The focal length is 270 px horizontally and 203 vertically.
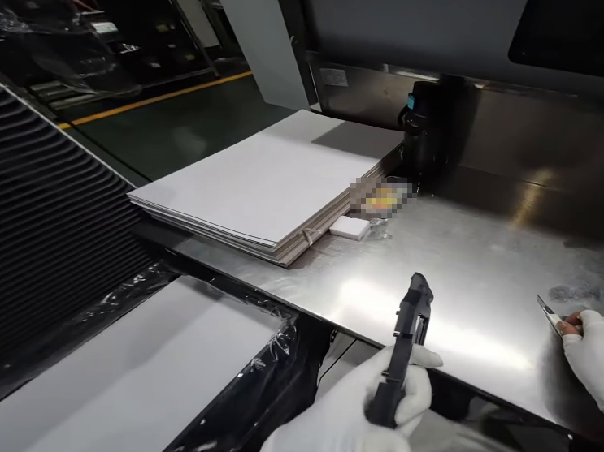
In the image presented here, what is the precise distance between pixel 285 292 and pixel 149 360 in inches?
11.55

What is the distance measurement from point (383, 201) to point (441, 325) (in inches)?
14.63

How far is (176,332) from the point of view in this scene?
59.1cm

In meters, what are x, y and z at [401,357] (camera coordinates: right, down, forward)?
(0.081, 0.152, 0.205)

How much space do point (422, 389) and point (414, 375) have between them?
14 mm

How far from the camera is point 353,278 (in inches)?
16.84

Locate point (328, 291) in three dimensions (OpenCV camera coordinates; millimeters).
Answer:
(40, 139, 427)

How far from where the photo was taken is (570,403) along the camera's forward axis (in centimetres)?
20.5

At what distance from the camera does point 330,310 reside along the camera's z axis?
0.408m

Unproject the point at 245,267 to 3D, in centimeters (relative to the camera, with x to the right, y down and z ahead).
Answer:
(-8.9, 9.6, 50.7)

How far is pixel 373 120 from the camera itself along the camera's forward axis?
724 millimetres

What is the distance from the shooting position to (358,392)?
0.194 metres

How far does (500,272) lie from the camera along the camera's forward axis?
357mm

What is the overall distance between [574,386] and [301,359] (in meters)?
0.419

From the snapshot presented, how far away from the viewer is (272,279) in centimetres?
47.4

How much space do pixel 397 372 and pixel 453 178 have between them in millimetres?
596

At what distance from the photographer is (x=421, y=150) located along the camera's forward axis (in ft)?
1.855

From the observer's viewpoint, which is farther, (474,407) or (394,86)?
(394,86)

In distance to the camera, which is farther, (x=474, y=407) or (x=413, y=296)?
(x=474, y=407)

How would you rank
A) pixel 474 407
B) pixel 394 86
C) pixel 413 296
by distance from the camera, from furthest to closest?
pixel 394 86, pixel 474 407, pixel 413 296

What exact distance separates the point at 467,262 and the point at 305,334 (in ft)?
1.128

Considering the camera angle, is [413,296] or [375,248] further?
[375,248]

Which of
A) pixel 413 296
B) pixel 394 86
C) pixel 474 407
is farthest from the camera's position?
pixel 394 86
